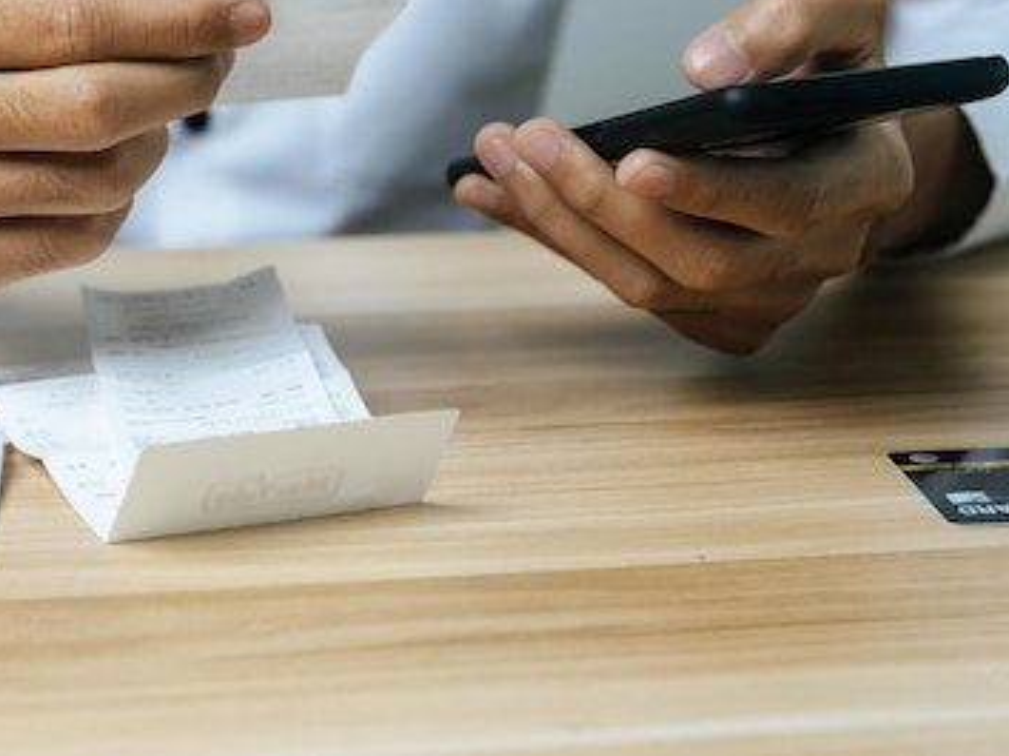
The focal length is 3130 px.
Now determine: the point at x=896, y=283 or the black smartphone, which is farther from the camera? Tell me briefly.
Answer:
The more distant is the point at x=896, y=283.
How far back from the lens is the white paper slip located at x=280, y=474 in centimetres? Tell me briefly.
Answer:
Roughly 76 cm from the viewpoint.
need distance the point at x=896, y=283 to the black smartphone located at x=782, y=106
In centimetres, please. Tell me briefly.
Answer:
About 23 cm, straight-line.
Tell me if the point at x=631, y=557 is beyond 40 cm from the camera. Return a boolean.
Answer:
True
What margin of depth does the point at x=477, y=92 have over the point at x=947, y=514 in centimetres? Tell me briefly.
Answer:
It's 42 cm farther away.
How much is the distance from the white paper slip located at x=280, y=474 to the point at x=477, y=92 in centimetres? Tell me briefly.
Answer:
46 cm
